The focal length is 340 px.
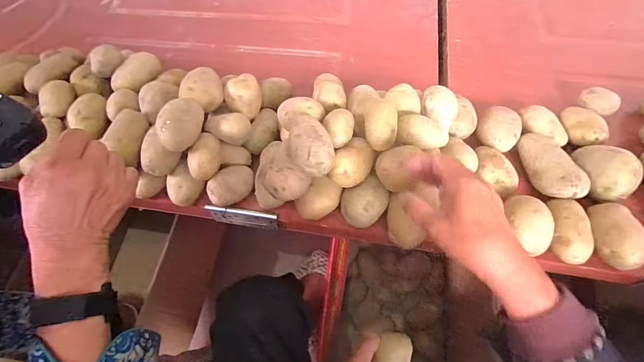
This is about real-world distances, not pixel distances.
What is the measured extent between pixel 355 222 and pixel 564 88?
0.454m

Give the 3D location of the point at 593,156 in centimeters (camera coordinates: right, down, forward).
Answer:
(35.8, -3.3, 46.6)

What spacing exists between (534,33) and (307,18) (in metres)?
0.426

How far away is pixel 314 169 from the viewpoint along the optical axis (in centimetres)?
38.7

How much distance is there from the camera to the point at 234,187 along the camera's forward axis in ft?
1.524

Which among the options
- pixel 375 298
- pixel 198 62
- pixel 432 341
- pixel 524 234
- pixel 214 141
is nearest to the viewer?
pixel 524 234

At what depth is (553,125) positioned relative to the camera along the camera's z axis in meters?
0.503

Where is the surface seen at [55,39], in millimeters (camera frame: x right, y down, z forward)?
(-603, -320, 751)

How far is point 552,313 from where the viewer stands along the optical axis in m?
0.258

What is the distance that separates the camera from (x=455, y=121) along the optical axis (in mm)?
501

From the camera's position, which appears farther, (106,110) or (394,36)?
(394,36)

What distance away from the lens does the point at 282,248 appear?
85.6 centimetres

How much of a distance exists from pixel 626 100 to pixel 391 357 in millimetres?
539

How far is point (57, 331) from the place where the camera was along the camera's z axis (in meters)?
0.280

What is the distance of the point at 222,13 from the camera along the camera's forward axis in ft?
2.372

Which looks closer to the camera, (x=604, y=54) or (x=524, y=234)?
(x=524, y=234)

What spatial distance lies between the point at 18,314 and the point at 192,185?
28.0 centimetres

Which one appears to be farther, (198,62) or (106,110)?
(198,62)

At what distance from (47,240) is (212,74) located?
1.025ft

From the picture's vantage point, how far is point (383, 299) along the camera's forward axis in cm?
78.6

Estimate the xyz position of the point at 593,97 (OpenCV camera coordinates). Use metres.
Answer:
(0.400, -0.124, 0.520)

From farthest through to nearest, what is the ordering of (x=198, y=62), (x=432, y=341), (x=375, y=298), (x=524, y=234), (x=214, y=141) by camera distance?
(x=375, y=298)
(x=432, y=341)
(x=198, y=62)
(x=214, y=141)
(x=524, y=234)

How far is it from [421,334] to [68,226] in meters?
0.638
